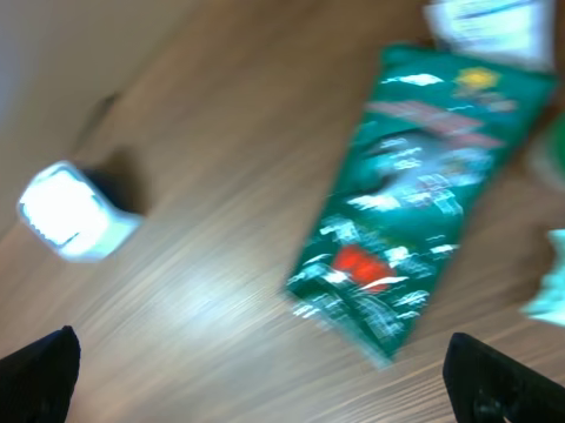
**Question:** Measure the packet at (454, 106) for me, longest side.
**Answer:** 284 mm

